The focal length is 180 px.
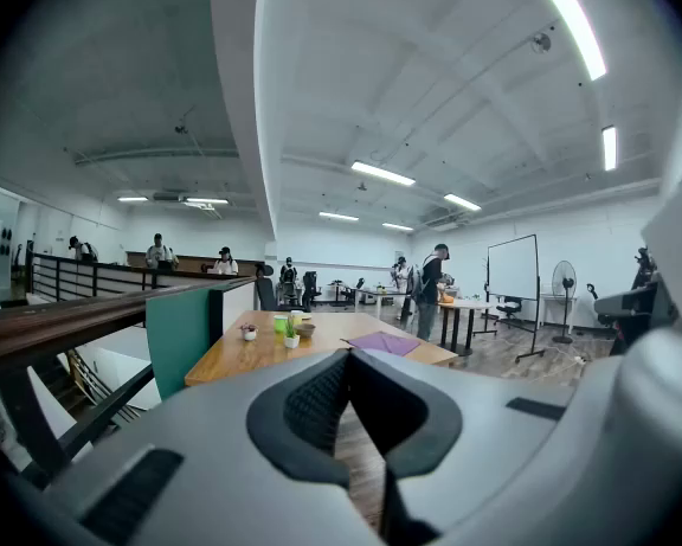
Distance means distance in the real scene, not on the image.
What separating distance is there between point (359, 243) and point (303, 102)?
178.47 inches

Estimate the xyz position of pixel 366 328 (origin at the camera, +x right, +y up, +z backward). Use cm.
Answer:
(16.0, -35.7, -111.2)

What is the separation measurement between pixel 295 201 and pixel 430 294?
14.731 ft

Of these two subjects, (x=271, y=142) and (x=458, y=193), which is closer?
(x=271, y=142)

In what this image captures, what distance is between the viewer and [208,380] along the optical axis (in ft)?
1.322

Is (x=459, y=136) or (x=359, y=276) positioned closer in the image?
(x=459, y=136)

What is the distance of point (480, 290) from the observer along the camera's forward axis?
170.58 inches

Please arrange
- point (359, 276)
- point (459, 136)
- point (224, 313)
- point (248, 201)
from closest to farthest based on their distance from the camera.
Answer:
point (224, 313)
point (459, 136)
point (248, 201)
point (359, 276)

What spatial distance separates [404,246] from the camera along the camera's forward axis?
250.00 inches

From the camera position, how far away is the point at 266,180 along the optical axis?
84.33 inches

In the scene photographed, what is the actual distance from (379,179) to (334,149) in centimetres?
128.9

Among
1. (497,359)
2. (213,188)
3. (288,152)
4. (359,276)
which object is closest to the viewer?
(497,359)

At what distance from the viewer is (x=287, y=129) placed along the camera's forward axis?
251.6cm

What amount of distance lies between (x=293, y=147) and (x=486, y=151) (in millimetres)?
3876

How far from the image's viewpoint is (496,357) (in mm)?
1929

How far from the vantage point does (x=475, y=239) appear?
4.533 m

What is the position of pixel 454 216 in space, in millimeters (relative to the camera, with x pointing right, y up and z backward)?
(3452, 1711, -4719)

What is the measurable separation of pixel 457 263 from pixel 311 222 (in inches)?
194.38

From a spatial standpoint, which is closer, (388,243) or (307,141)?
(307,141)

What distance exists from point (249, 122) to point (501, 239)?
18.994 ft

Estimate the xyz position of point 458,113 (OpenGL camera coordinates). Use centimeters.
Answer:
(183.2, 248.0, -184.7)

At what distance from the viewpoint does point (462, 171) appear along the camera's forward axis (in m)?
3.234

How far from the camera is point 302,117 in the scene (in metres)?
2.276
